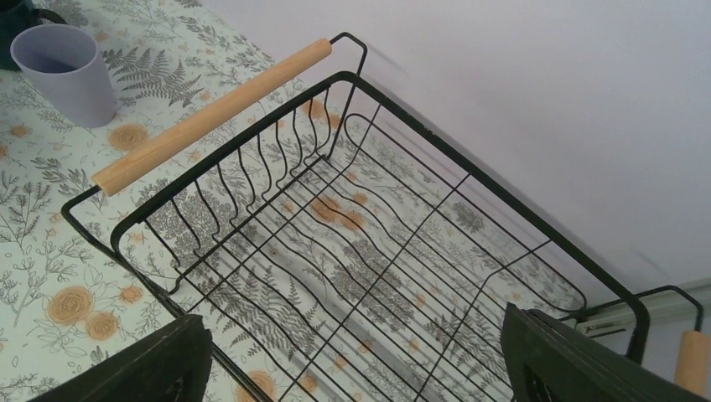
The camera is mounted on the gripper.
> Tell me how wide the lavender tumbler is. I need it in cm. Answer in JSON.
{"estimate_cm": 8.0}
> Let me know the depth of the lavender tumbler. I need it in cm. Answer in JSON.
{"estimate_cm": 42.2}
